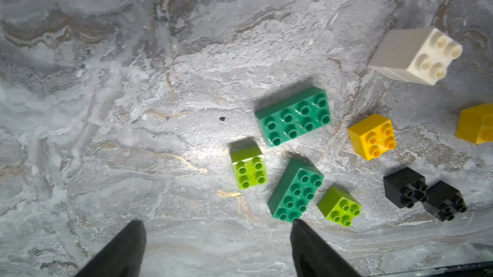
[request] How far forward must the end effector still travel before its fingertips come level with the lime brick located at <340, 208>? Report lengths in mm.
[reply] 89 mm
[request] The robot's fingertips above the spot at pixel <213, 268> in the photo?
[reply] yes
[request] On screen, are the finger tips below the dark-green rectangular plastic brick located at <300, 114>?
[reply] yes
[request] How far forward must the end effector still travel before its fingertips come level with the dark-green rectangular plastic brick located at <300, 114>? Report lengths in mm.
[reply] 92 mm
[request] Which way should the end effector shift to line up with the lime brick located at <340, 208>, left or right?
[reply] right
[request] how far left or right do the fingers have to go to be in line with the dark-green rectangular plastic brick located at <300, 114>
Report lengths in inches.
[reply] right 2.8 in
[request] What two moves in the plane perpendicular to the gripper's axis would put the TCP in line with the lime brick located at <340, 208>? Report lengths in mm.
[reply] right 135 mm, down 85 mm
